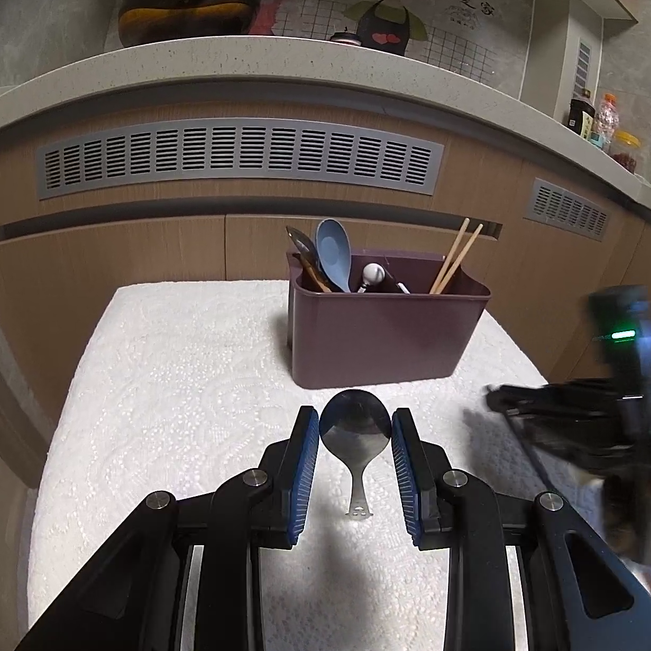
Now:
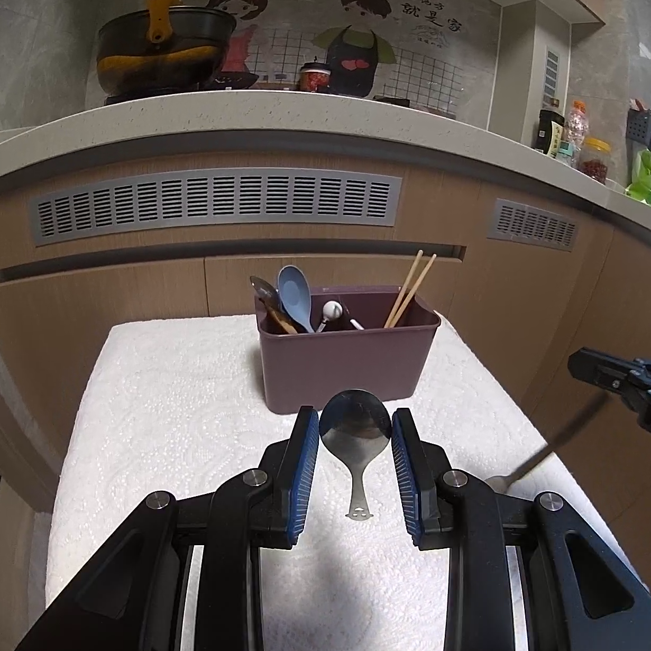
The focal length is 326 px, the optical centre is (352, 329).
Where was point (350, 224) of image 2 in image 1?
[387, 189]
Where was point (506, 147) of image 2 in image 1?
[549, 126]
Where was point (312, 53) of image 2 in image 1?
[343, 24]
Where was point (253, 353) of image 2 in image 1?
[277, 320]
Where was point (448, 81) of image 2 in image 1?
[479, 63]
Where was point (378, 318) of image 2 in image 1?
[423, 284]
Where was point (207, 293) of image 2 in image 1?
[226, 255]
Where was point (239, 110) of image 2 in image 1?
[278, 57]
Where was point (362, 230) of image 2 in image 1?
[400, 197]
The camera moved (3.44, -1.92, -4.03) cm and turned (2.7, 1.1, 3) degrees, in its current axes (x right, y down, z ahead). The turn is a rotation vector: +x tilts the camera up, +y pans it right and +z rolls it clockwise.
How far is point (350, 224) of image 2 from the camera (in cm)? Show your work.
Match in image 1: (387, 189)
Lens distortion: too large to triangulate
Estimated depth ≈ 47.4 cm
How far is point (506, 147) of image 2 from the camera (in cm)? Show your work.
Match in image 1: (549, 126)
Lens distortion: too large to triangulate
Estimated depth ≈ 43.5 cm
